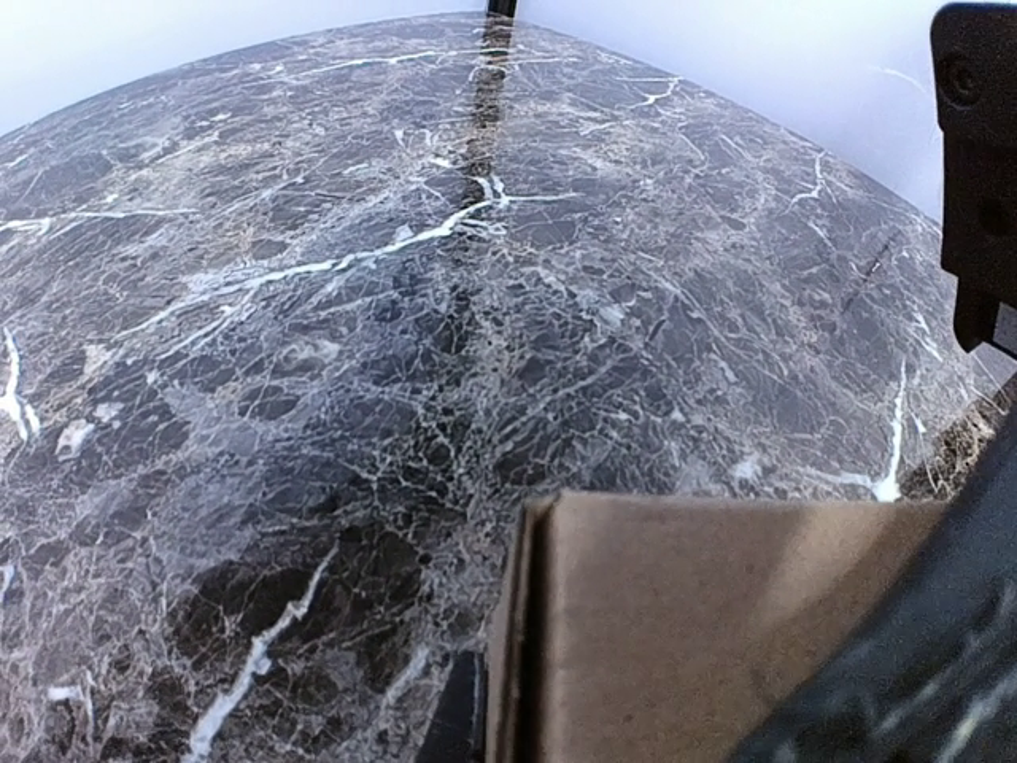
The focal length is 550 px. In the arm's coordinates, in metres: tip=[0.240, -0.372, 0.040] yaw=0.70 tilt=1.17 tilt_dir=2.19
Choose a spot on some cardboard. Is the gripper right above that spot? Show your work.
Cardboard: pixel (658, 620)
Going straight down, the gripper lands at: (508, 673)
Gap right in the image ≈ 0.001 m
Gap up in the image ≈ -0.009 m (measured parallel to the ground, though from here the point appears above the landing spot)
Image right, in the arm's axes = (cos(yaw), sin(yaw)) = (cos(0.70), sin(0.70)) = (0.765, 0.644)
Image up, in the arm's axes = (-sin(yaw), cos(yaw)) = (-0.644, 0.765)
Move = gap right × image right + gap up × image up = 0.001 × (0.765, 0.644) + (-0.009) × (-0.644, 0.765) = (0.007, -0.006) m
Target = tip + move = (0.240, -0.372) + (0.007, -0.006) = (0.247, -0.378) m
Distance to move = √(0.007² + (-0.006)²) = 0.009 m
Lined up (within 0.02 m)? 0.009 < 0.02, so yes
